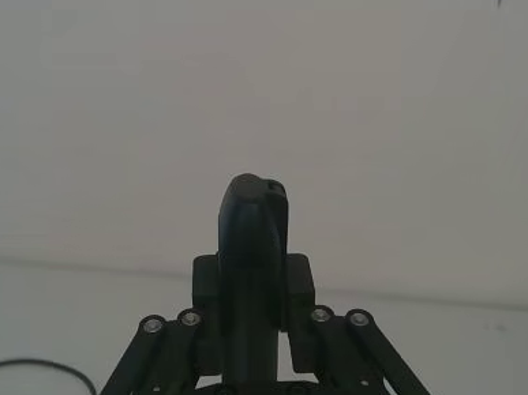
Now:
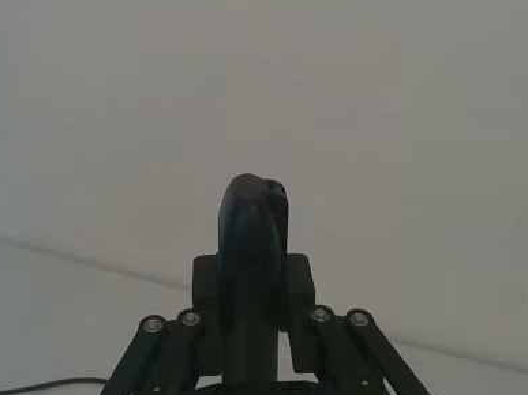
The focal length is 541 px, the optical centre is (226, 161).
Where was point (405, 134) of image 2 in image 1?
[293, 98]
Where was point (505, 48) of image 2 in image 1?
[368, 12]
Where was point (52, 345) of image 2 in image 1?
out of view
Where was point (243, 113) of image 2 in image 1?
[146, 94]
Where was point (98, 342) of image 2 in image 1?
[22, 327]
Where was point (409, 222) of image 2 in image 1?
[306, 180]
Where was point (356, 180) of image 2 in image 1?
[255, 146]
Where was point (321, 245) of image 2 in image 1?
hidden
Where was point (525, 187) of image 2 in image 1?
[399, 136]
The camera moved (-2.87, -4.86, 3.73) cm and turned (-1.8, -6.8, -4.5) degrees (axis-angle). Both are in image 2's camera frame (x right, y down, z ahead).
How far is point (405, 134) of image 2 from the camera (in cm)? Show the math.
In image 1: (293, 98)
Lens distortion: small
Without the rotation = (293, 98) rotated by (1.8, 6.8, 4.5) degrees = (365, 87)
Disparity in y = 87 - 134 = -47 px
Pixels from centre = 87 - 161 = -74 px
Depth = (focal length × move down - pixels from centre × move ahead) / disparity = (541 × (-4.86) - (-74) × 3.73) / (-47) = (-2629.26 - (-276.02)) / (-47) = -2353.24 / (-47) = 50.1 cm
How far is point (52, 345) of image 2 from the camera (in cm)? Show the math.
In image 1: out of view, so can't triangulate
Depth by eye ≈ 59.5 cm
